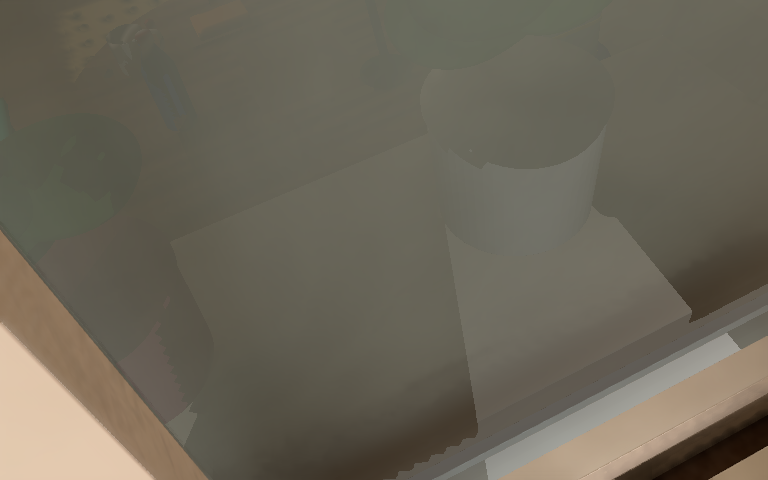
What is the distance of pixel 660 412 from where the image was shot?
0.80m

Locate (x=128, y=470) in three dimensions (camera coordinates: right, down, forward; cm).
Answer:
(-13.9, 12.5, 38.4)

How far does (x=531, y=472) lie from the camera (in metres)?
0.77

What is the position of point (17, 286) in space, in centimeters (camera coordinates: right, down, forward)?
(-16.3, 2.1, 31.5)

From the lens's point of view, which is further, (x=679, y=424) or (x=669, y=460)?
(x=669, y=460)

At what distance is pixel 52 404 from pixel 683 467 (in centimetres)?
165.8

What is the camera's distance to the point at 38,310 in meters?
0.33

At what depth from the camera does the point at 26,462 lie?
1.124 feet

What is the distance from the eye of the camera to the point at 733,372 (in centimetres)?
81.4

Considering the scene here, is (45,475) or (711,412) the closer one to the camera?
(45,475)

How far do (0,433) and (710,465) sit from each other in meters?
1.70

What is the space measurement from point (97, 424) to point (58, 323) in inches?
2.10

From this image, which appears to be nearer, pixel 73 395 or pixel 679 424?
pixel 73 395

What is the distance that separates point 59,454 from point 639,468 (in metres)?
1.45

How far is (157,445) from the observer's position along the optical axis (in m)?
0.44

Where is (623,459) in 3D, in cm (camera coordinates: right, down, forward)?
(26.3, 24.1, 77.8)

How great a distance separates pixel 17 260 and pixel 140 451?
0.13 m

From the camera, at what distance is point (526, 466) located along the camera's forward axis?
77.5cm

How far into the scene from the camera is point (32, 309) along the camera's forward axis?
1.054ft

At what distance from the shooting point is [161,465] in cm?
42.9

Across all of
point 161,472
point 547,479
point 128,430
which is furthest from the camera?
point 547,479

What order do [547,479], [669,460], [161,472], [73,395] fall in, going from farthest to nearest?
[669,460] > [547,479] > [161,472] > [73,395]

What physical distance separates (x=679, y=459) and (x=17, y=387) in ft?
5.38
